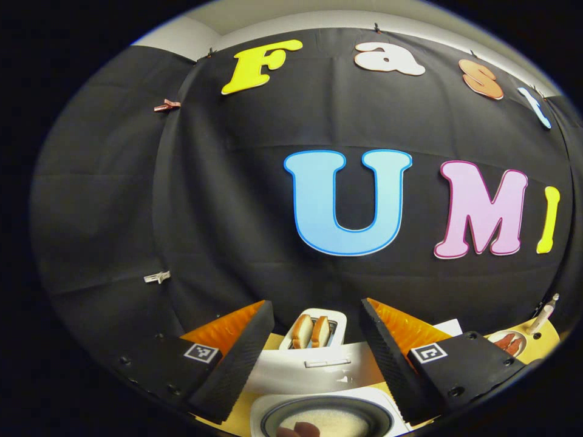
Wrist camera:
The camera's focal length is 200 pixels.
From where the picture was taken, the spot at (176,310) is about 610 millimeters away.
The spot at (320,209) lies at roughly 495 millimeters from the camera.
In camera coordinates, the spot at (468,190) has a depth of 348 millimeters.
